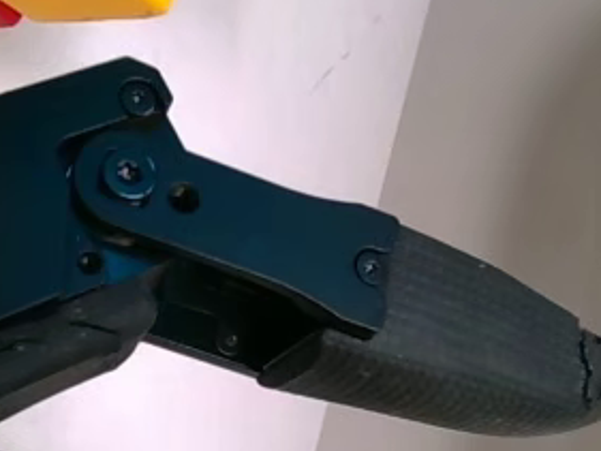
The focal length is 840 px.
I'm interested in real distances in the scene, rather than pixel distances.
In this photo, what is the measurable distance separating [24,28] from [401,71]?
0.65 meters

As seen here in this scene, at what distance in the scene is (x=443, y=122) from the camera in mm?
1146

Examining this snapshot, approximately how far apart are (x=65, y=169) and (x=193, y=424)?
43.5 centimetres

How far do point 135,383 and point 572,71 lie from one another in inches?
34.99

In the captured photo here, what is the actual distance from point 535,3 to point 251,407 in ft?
2.70

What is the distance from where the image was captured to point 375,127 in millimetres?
853

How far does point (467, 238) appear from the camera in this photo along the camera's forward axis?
106.3cm

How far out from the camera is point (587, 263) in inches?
40.32

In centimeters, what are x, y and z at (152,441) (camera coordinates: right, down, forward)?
(-8.2, 12.0, 45.3)

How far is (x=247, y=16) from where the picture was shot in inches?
20.96

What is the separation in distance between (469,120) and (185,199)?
1.08m

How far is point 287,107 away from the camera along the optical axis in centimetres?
61.1

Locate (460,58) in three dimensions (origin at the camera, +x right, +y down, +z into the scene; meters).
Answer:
(0.207, -0.216, 1.188)

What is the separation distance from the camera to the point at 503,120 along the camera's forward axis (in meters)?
1.14

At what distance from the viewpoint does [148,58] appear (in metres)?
0.42

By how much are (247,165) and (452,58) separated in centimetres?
70.6

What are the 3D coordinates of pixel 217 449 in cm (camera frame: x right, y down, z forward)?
(-5.5, 14.8, 54.0)

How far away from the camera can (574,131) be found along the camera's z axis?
43.99 inches
